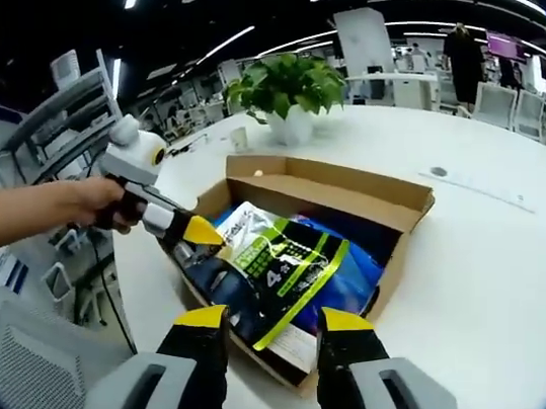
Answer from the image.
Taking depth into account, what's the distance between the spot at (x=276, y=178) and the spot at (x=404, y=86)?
297.1 centimeters.
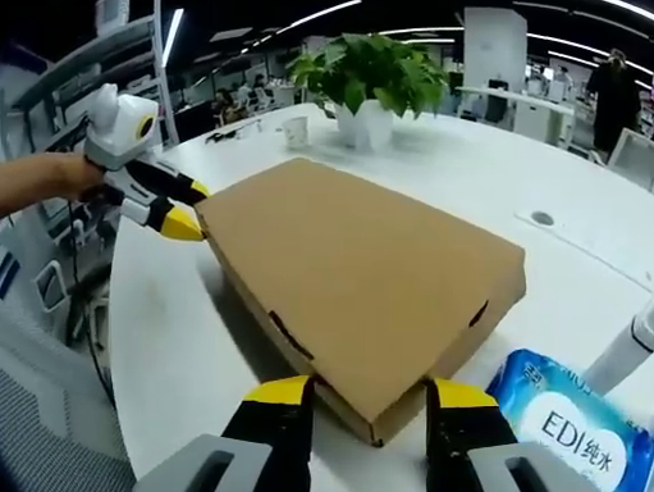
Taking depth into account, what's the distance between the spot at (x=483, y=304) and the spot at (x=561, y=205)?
41.6 centimeters.
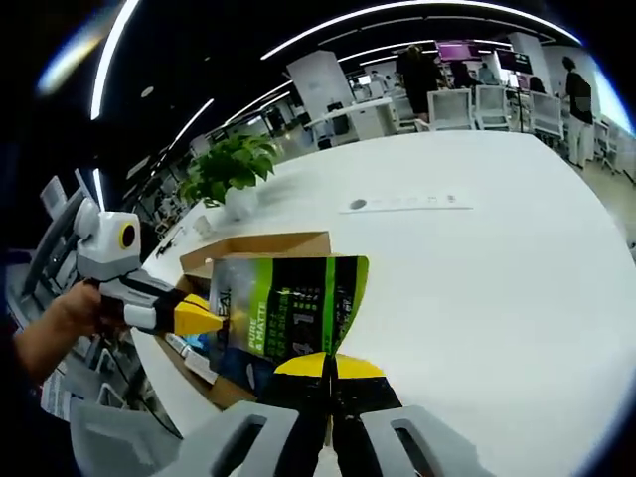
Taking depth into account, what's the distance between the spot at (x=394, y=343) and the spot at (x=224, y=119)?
690.0 centimeters.
